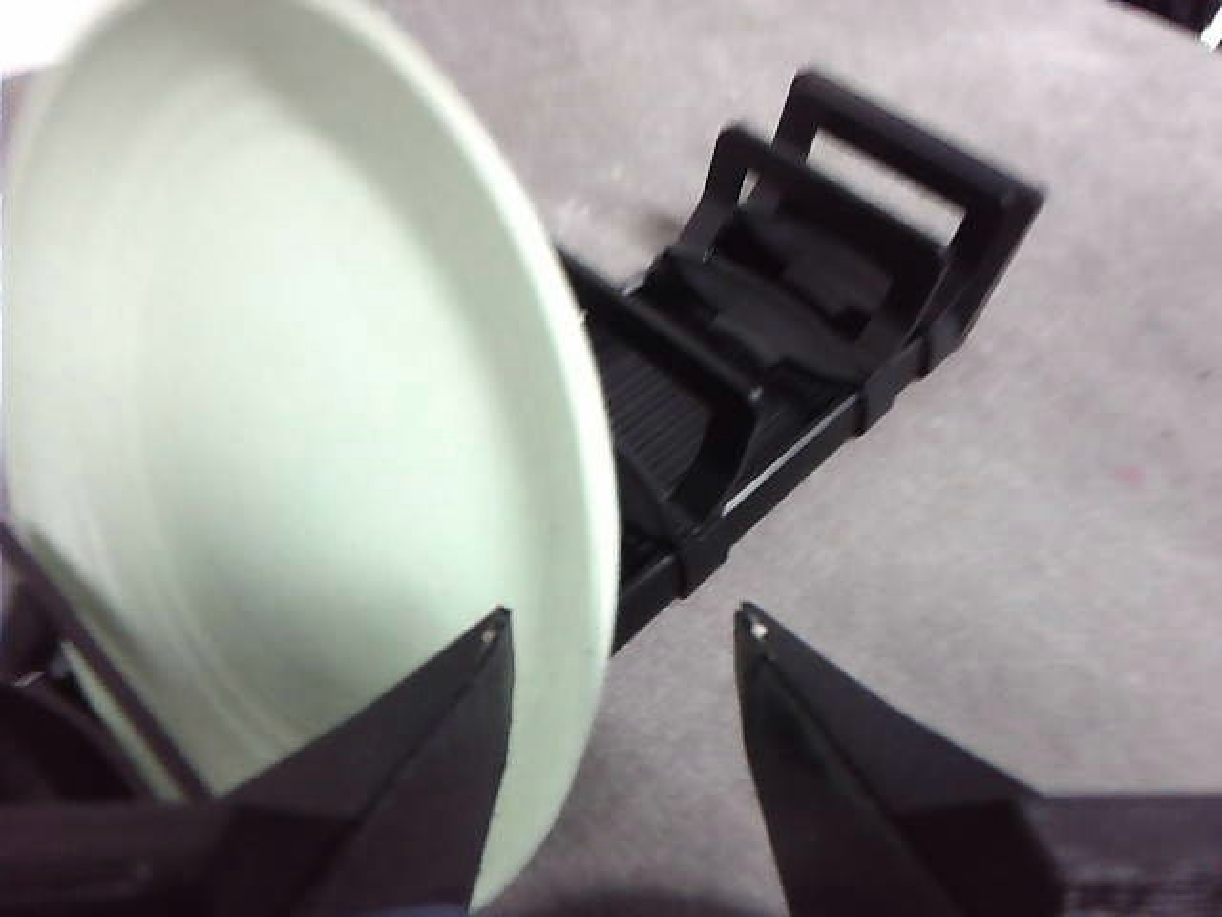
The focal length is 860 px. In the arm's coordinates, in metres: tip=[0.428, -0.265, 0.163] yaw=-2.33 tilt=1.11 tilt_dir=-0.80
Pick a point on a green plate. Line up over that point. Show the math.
Green plate: at (289, 383)
Spot straight below the gripper: (621, 658)
Gap right in the picture ≈ -0.076 m
Gap up in the picture ≈ 0.080 m
Picture right, in the arm's axes = (cos(yaw), sin(yaw)) = (cos(-2.33), sin(-2.33)) = (-0.688, -0.725)
Picture up, in the arm's axes = (-sin(yaw), cos(yaw)) = (0.725, -0.688)
Move = gap right * picture right + gap up * picture up = -0.076 * (-0.688, -0.725) + 0.080 * (0.725, -0.688) = (0.110, 0.000) m
Target = tip + move = (0.428, -0.265) + (0.110, 0.000) = (0.538, -0.265) m
Distance to move = sqrt(0.110^2 + 0.000^2) = 0.110 m
Lined up before the move (within 0.02 m)? 0.110 >= 0.02, so no
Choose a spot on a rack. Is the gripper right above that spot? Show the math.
Rack: at (802, 325)
Spot straight below the gripper: (621, 658)
Gap right in the picture ≈ 0.083 m
Gap up in the picture ≈ 0.216 m
Picture right, in the arm's axes = (cos(yaw), sin(yaw)) = (cos(-2.33), sin(-2.33)) = (-0.688, -0.725)
Picture up, in the arm's axes = (-sin(yaw), cos(yaw)) = (0.725, -0.688)
Move = gap right * picture right + gap up * picture up = 0.083 * (-0.688, -0.725) + 0.216 * (0.725, -0.688) = (0.099, -0.209) m
Target = tip + move = (0.428, -0.265) + (0.099, -0.209) = (0.527, -0.474) m
Distance to move = sqrt(0.099^2 + (-0.209)^2) = 0.231 m
Lined up (within 0.02 m)? 0.231 >= 0.02, so no
